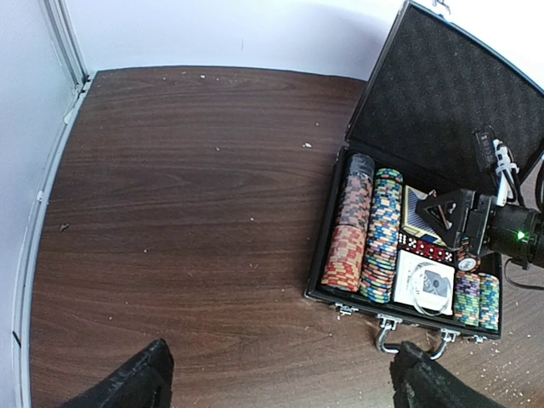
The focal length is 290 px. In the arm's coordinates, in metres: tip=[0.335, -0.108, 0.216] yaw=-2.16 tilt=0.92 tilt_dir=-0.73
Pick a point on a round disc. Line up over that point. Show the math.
Round disc: pixel (428, 281)
Where the gripper would land: (246, 353)
Error right in the picture ≈ 0.211 m
Error up in the picture ≈ 0.073 m
Picture right, in the arm's axes = (cos(yaw), sin(yaw)) = (cos(-2.16), sin(-2.16)) = (-0.556, -0.831)
Picture up, in the arm's axes = (-sin(yaw), cos(yaw)) = (0.831, -0.556)
Move = error right × picture right + error up × picture up = 0.211 × (-0.556, -0.831) + 0.073 × (0.831, -0.556) = (-0.057, -0.216) m
Goal = tip + move = (0.335, -0.108) + (-0.057, -0.216) = (0.278, -0.324) m
Length of the move = √((-0.057)² + (-0.216)²) = 0.223 m
Lined up already (within 0.02 m)? 0.223 ≥ 0.02, so no
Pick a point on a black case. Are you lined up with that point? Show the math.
Black case: pixel (357, 305)
Where the gripper would land: (246, 353)
Error right in the picture ≈ 0.111 m
Error up in the picture ≈ 0.049 m
Picture right, in the arm's axes = (cos(yaw), sin(yaw)) = (cos(-2.16), sin(-2.16)) = (-0.556, -0.831)
Picture up, in the arm's axes = (-sin(yaw), cos(yaw)) = (0.831, -0.556)
Move = error right × picture right + error up × picture up = 0.111 × (-0.556, -0.831) + 0.049 × (0.831, -0.556) = (-0.021, -0.119) m
Goal = tip + move = (0.335, -0.108) + (-0.021, -0.119) = (0.314, -0.227) m
Length of the move = √((-0.021)² + (-0.119)²) = 0.121 m
Lined up (within 0.02 m)? 0.121 ≥ 0.02, so no
